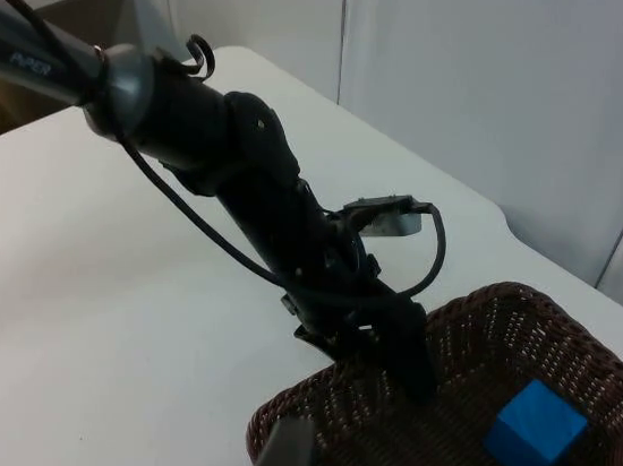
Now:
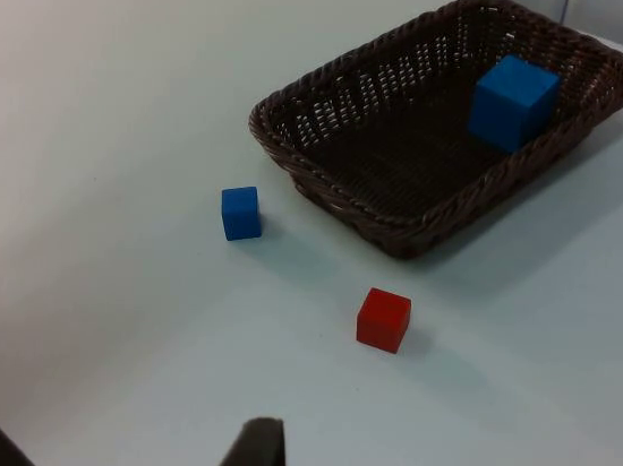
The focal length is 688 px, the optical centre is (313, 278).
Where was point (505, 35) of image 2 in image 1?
[535, 328]
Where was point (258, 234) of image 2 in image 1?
out of view
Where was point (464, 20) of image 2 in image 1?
[494, 307]
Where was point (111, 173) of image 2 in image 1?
[99, 435]
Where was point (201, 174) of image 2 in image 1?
[193, 451]
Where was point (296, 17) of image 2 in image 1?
hidden
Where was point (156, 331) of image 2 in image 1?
out of view
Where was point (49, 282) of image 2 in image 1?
out of view
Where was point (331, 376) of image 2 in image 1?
out of view
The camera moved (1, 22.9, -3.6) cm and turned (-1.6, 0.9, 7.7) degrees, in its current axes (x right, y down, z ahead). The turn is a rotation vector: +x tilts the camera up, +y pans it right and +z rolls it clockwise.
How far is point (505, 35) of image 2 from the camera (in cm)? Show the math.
Same point in image 1: (535, 328)
Lens distortion: small
Corrected for the turn = (535, 328) rotated by (1.6, -0.9, -7.7) degrees = (526, 279)
Disparity in y = 279 - 35 = 244 px
Pixels from centre = 279 - 278 = 1 px
Depth = (focal length * move down - pixels from centre * move ahead) / disparity = (688 * 22.9 - 1 * (-3.6)) / 244 = (15755.2 - (-3.6)) / 244 = 15758.8 / 244 = 64.6 cm
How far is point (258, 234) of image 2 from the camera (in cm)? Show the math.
Same point in image 1: out of view, so can't triangulate
Estimated depth ~ 54.9 cm
